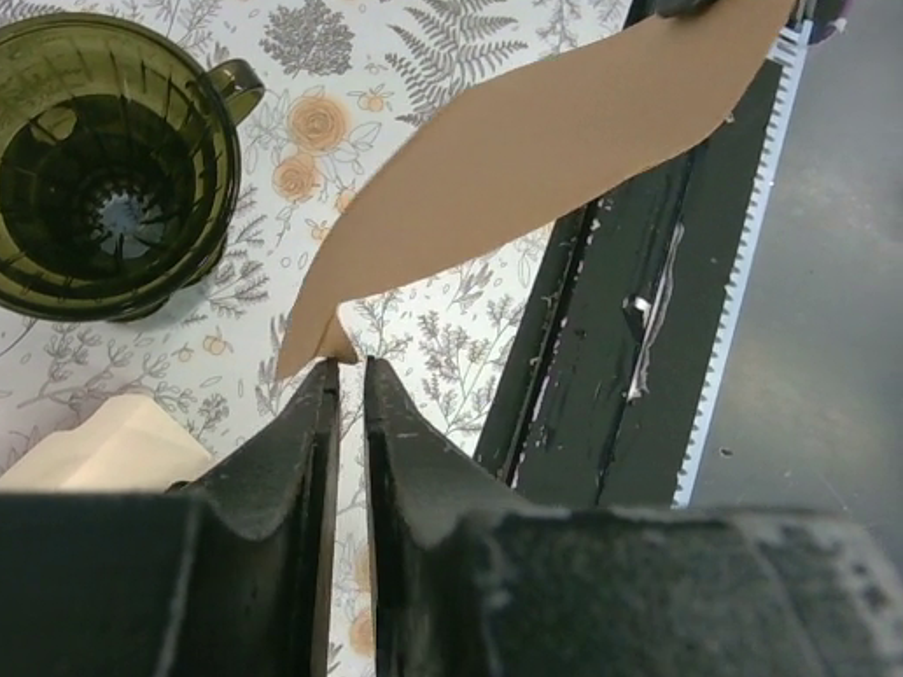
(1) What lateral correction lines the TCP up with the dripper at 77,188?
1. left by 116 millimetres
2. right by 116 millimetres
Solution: 1. left by 116 millimetres
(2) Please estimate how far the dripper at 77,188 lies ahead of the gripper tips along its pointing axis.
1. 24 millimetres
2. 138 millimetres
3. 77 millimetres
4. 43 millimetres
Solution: 2. 138 millimetres
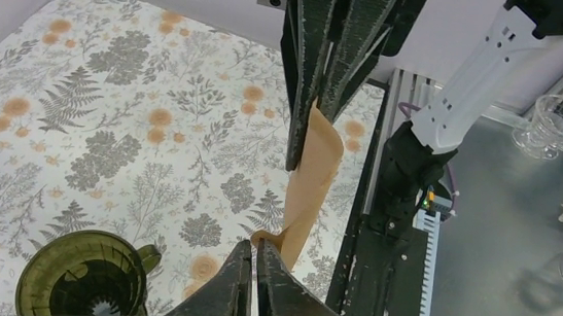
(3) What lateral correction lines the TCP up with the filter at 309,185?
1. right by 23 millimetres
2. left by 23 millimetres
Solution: 1. right by 23 millimetres
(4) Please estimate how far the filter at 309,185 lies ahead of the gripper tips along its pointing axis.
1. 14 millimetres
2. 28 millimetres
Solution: 2. 28 millimetres
